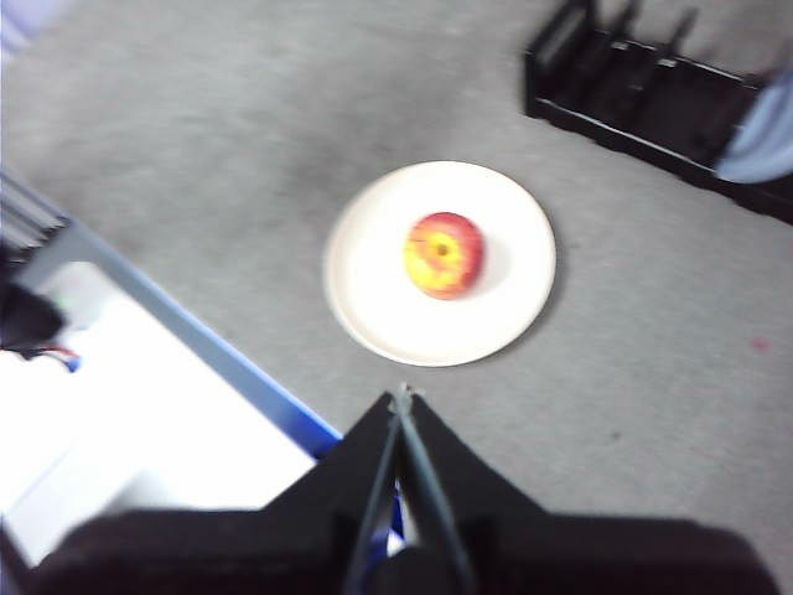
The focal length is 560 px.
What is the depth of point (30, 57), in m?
0.756
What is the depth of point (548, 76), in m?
0.529
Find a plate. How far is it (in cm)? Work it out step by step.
Pixel: (411, 327)
Edges: (325, 264), (554, 264)
Apparent size = 554 - 325 = 229 px
Real size ~ 20.4 cm
Distance = focal length * real size / apparent size = 560 * 20.4 / 229 = 49.9 cm
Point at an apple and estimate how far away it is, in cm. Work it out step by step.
Pixel: (444, 247)
Edges: (415, 225), (473, 283)
Apparent size = sqrt((473 - 415)**2 + (283 - 225)**2) = 82 px
Real size ~ 6.8 cm
Distance = focal length * real size / apparent size = 560 * 6.8 / 82 = 46.4 cm
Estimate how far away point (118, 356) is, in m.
0.542
